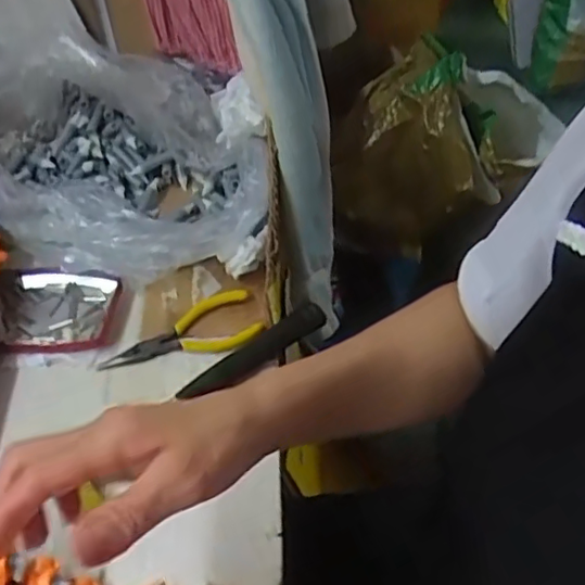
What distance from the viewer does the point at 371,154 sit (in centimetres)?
97.1

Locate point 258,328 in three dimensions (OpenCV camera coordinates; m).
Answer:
(-0.026, 0.028, 0.520)

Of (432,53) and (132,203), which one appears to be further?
(432,53)

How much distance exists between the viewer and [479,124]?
988 mm

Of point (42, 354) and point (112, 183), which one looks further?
point (112, 183)

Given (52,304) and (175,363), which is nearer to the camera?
(175,363)

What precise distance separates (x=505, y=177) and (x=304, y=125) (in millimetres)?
493

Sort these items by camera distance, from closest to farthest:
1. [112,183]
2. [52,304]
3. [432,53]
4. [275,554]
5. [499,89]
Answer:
1. [275,554]
2. [52,304]
3. [112,183]
4. [499,89]
5. [432,53]

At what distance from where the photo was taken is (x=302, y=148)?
21.71 inches

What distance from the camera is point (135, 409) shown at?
296mm

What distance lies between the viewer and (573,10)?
1.723m

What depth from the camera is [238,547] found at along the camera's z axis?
0.412 metres

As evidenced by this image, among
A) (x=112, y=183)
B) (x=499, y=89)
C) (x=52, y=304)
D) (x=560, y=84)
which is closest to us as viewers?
(x=52, y=304)

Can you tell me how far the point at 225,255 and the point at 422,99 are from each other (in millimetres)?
556

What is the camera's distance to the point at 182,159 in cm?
61.6

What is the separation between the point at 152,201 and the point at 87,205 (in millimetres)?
90

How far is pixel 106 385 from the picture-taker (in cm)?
49.8

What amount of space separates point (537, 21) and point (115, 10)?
146.6 cm

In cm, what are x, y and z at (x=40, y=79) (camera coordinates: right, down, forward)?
(-22.8, -19.2, 59.9)

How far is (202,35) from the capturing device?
0.611 meters

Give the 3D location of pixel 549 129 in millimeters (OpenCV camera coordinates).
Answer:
(394, -249, 1040)

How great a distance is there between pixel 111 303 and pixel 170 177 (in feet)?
0.495

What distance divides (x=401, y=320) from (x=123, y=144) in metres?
0.357
